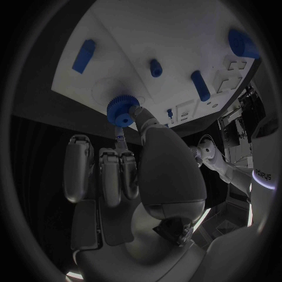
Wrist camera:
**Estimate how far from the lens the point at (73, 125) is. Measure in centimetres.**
18.0 centimetres from the camera.

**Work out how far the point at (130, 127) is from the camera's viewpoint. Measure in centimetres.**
It's about 27.9 centimetres away.

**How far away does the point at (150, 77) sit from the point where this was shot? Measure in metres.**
It's about 0.094 metres away.

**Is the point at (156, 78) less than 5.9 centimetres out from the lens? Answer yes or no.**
no

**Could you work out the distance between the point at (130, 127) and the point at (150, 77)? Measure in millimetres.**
Looks like 194 millimetres.

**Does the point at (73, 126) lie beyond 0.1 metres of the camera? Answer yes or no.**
yes

